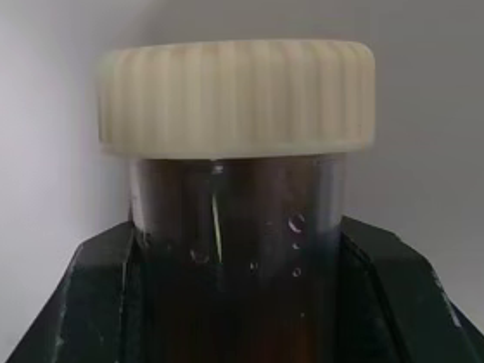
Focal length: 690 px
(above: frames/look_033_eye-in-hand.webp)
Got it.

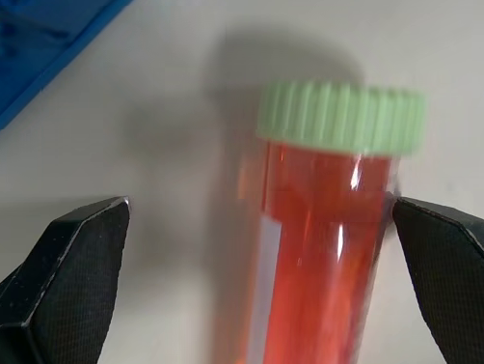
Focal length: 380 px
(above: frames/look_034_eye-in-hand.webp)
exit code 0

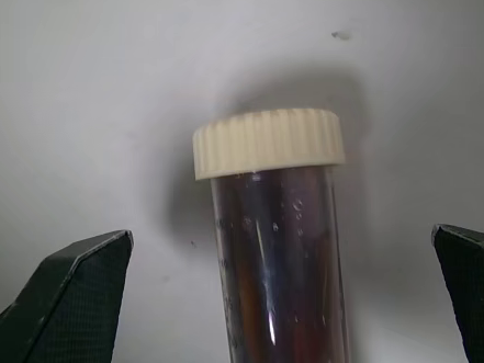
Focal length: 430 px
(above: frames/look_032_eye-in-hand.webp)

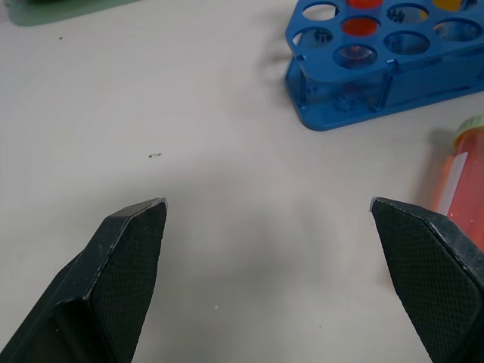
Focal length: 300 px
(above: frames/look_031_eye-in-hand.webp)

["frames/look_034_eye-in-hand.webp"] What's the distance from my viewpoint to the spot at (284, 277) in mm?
Around 91 mm.
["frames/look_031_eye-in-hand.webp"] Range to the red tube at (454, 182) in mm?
Around 161 mm.
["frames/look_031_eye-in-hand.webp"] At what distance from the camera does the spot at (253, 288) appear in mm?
Around 153 mm.
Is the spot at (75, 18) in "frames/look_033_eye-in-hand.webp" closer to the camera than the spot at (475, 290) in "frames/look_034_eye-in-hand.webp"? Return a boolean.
False
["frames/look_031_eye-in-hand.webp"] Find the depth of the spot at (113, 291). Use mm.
Around 64 mm.
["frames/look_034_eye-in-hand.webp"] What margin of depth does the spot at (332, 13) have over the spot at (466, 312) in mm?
Around 22 mm.
